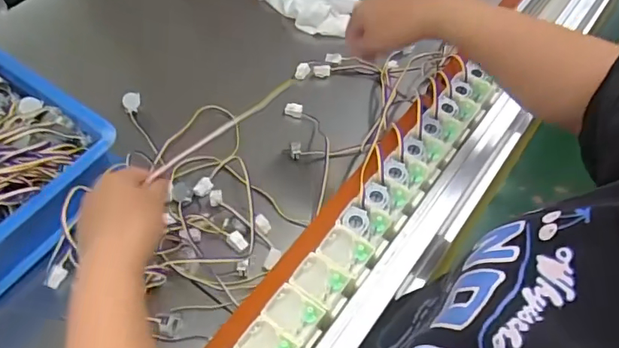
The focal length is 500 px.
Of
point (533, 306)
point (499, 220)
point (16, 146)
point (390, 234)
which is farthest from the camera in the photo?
point (499, 220)

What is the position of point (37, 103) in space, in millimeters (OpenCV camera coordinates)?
(-325, -85, 592)

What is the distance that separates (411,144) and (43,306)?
0.50 m

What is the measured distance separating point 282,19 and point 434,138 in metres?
0.45

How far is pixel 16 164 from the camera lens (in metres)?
0.53

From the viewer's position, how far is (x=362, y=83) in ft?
2.56

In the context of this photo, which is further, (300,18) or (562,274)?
(300,18)

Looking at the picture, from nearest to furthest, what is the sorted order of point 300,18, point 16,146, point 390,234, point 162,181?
1. point 162,181
2. point 390,234
3. point 16,146
4. point 300,18

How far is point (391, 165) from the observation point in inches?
19.82

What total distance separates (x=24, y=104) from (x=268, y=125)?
313mm

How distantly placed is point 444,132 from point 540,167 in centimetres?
118.7

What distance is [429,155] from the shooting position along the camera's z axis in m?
0.51

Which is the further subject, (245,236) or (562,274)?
(245,236)

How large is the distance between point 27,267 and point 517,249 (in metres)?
0.54

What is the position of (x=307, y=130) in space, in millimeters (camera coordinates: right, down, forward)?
(-3, -66, 745)

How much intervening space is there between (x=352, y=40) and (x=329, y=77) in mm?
239

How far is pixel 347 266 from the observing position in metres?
0.44

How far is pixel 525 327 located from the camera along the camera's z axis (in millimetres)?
250

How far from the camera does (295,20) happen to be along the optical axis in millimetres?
827

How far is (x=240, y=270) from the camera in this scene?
0.57m

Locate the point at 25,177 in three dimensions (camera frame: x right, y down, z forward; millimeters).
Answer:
(-304, 4, 532)

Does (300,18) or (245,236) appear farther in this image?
(300,18)

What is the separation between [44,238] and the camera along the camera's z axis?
592 millimetres
